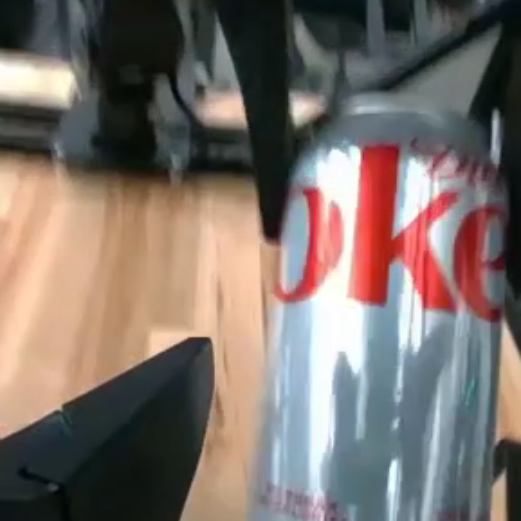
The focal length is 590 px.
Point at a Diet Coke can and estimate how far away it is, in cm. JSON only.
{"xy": [377, 429], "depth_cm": 13.5}
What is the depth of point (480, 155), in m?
0.150
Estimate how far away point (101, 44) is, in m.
0.477
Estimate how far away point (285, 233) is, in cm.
15.9
